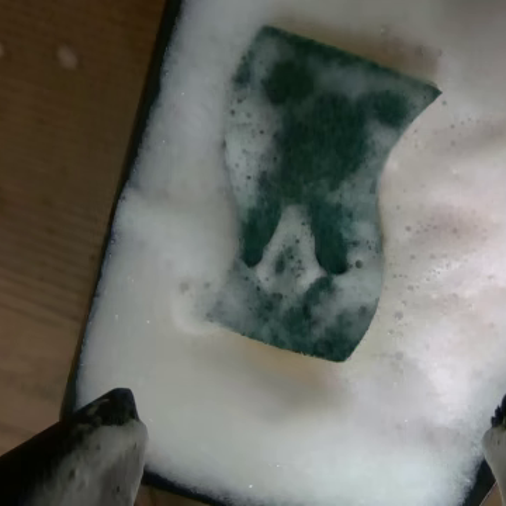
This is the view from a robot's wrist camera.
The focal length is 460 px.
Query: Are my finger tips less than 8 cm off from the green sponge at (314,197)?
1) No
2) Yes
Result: 1
